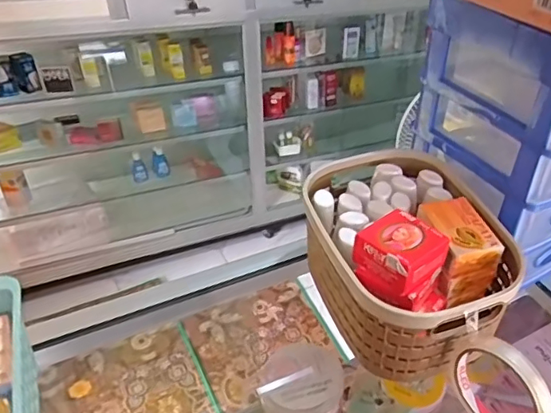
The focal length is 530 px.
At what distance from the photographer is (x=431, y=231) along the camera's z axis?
0.42 m

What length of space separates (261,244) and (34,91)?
2.806 ft

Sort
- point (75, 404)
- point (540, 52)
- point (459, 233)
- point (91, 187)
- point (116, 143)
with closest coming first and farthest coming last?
point (540, 52) < point (459, 233) < point (75, 404) < point (116, 143) < point (91, 187)

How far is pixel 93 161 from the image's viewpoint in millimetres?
2012

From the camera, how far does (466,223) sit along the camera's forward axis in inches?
18.15

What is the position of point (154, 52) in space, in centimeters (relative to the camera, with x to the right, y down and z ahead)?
(-35.1, -46.6, 172.4)

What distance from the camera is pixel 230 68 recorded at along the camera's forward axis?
179.5 cm

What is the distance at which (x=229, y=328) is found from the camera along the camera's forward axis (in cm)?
178.7

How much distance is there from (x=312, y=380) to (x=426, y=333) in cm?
20.1

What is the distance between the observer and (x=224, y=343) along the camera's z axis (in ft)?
5.72

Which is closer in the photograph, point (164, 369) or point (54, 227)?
point (164, 369)

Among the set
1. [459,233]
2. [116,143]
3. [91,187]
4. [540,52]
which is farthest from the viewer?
[91,187]

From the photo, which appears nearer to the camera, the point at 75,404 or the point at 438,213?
the point at 438,213

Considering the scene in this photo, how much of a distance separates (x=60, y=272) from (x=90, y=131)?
47.4 cm

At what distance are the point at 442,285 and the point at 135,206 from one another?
181.6 centimetres

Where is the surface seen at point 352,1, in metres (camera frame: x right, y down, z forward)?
(0.265, -0.690, 1.794)

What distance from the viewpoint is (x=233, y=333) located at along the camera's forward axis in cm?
176.9

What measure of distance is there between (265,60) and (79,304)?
39.84 inches

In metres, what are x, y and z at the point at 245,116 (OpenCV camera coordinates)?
(-0.088, -0.308, 1.880)

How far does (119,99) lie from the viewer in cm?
183.1

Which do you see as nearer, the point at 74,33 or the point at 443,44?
the point at 443,44

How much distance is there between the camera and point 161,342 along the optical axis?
175.0cm

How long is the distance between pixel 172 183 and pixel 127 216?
204mm
